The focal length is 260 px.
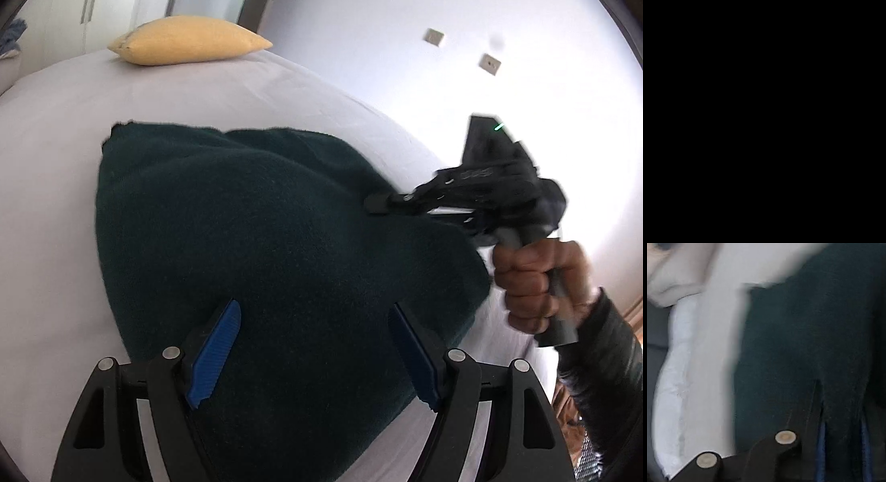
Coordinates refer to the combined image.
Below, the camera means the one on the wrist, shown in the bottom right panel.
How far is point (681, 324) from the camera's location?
1.41 m

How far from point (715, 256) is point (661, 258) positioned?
298mm

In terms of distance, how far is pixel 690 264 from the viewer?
1.25 m

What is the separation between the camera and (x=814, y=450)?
81 millimetres

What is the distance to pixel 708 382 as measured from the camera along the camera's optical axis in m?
0.76

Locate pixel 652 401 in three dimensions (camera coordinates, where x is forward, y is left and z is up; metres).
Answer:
(1.552, 0.732, -0.260)

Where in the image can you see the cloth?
[824,314]

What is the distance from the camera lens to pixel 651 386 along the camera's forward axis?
62.58 inches

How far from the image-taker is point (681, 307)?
1.45 m

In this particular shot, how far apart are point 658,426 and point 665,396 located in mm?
157

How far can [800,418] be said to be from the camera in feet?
0.32

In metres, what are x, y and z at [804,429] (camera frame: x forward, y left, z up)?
(0.091, -0.013, -0.024)

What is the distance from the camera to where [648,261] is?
125.5 centimetres
